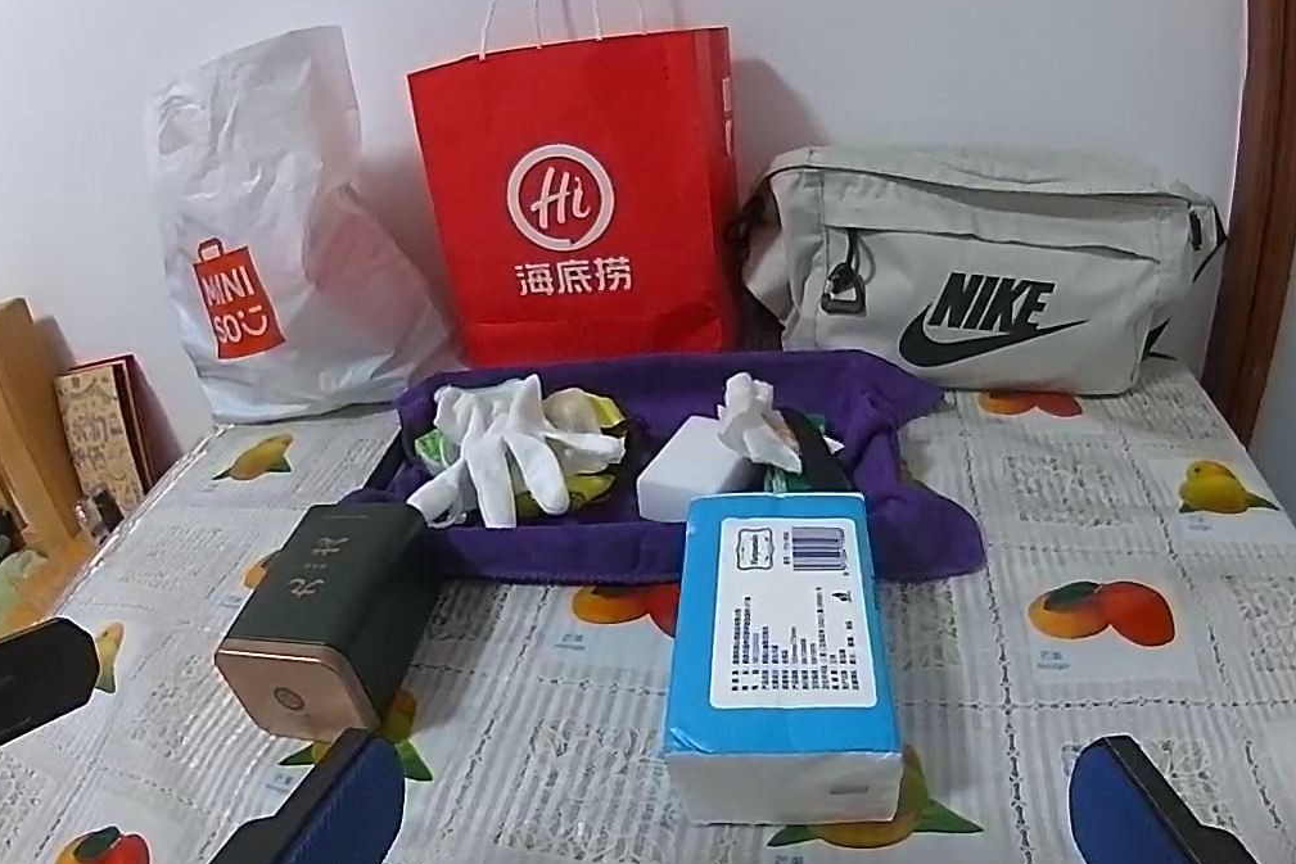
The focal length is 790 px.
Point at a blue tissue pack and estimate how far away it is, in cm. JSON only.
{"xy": [782, 729], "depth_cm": 28.5}
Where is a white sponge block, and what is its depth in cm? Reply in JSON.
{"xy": [696, 464], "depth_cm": 46.8}
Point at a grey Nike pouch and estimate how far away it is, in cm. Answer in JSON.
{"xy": [975, 266], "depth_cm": 53.8}
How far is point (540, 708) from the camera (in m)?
0.371
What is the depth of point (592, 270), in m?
0.585
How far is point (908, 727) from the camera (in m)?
0.350
